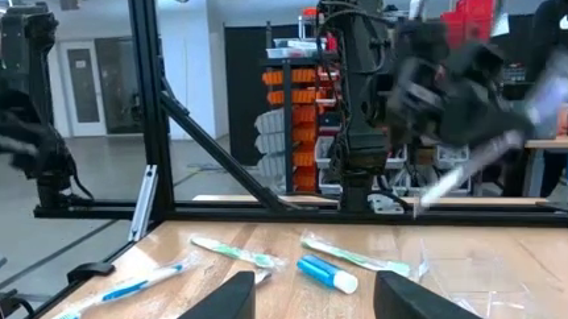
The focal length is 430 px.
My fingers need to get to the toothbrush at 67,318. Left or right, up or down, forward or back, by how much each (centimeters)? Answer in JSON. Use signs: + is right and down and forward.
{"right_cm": -23.5, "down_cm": 21.2, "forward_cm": 29.5}
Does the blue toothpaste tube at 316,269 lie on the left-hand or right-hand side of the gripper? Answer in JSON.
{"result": "right"}
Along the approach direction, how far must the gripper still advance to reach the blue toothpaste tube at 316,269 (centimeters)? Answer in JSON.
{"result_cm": 38.9}
